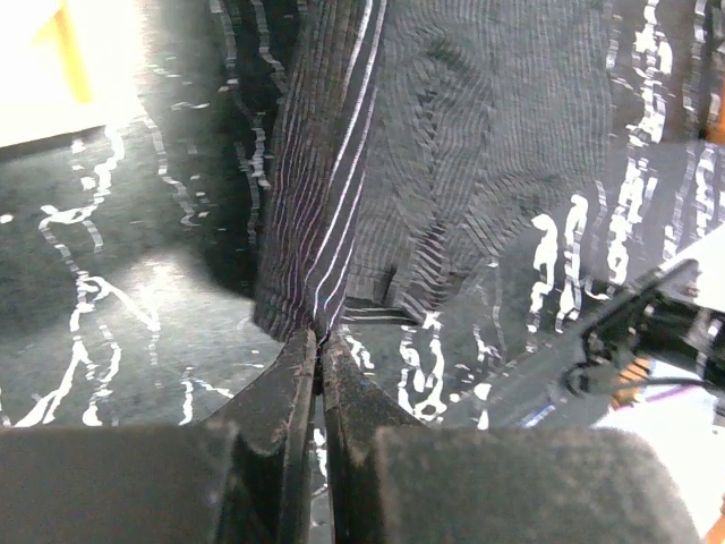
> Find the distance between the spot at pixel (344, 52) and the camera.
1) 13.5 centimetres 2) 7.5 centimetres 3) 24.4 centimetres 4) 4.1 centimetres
1)
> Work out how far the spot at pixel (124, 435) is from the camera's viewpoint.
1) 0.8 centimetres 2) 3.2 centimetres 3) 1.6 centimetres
2)
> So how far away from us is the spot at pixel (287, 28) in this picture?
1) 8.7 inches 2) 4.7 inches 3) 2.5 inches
1)
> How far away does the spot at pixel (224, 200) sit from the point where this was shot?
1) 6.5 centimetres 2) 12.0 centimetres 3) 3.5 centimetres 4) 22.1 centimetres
4)
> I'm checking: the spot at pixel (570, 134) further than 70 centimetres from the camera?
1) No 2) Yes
1)
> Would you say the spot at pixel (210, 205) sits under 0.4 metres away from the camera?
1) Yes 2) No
1)
